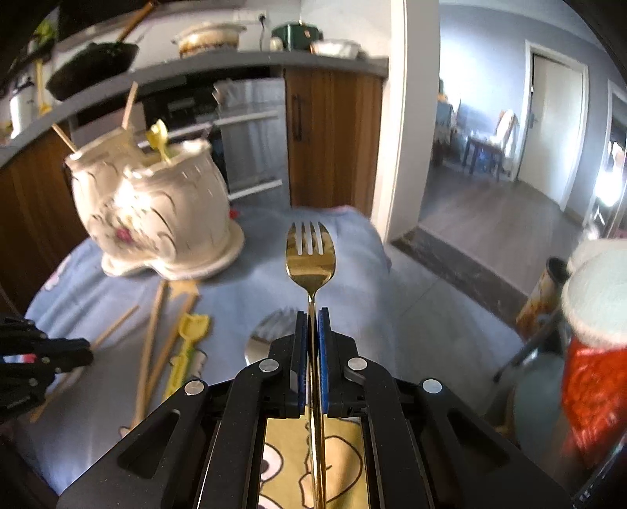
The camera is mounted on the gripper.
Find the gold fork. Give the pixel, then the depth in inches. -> 310,258, 5 inches
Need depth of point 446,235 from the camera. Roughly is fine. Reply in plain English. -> I'd estimate 47 inches.
